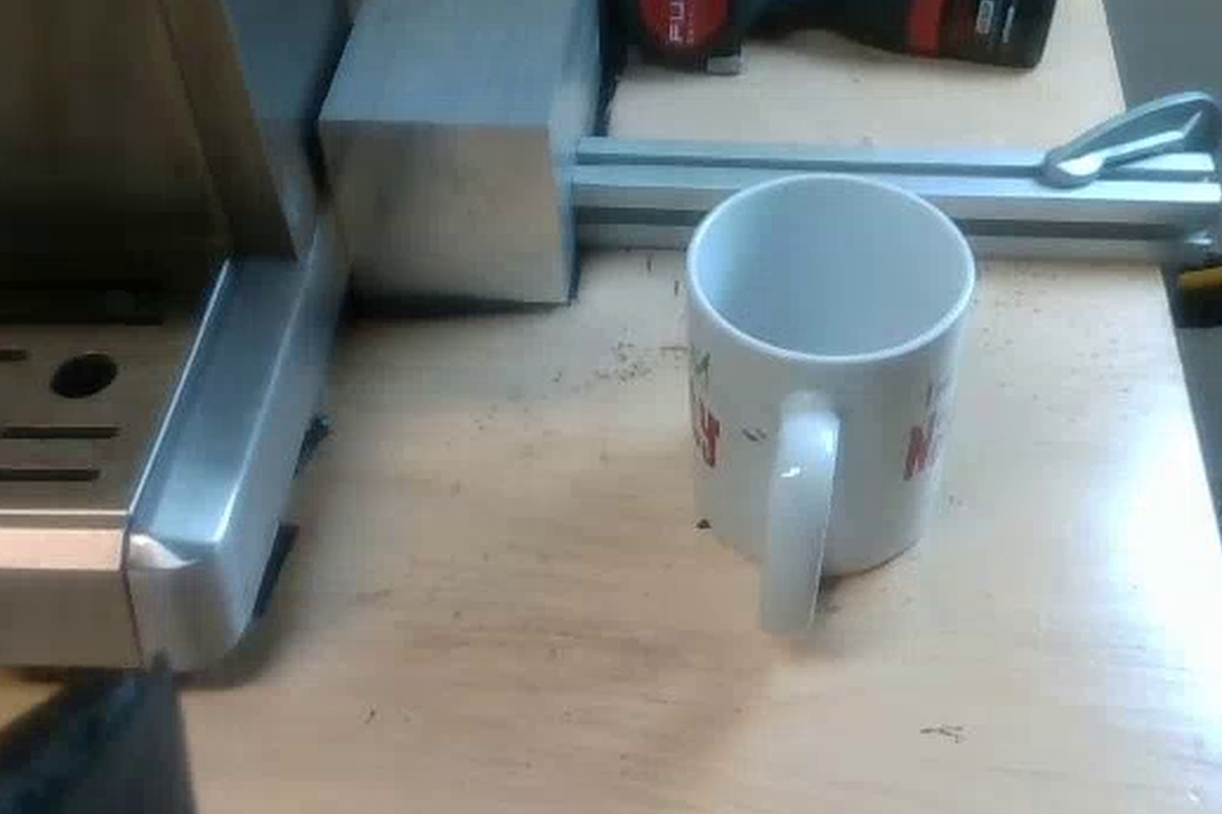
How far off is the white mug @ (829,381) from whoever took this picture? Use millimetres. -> approx. 386 mm
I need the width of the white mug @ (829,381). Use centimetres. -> approx. 8 cm
